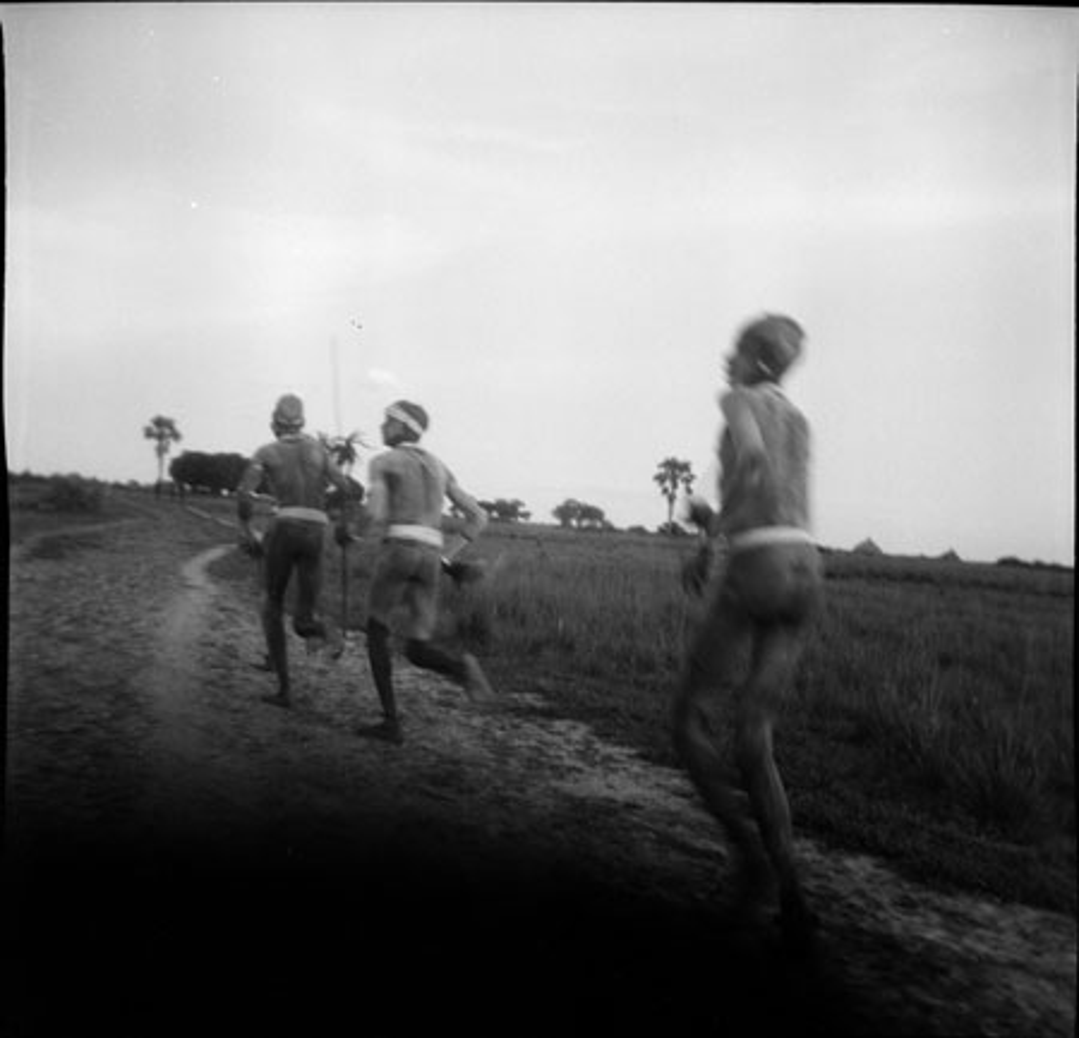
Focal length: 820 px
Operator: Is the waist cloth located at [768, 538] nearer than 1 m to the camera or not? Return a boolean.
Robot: false
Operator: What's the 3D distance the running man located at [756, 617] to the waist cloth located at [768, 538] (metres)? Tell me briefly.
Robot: My estimate is 0.25 m.
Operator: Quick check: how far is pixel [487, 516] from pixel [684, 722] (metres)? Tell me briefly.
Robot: The distance is about 0.96 m.
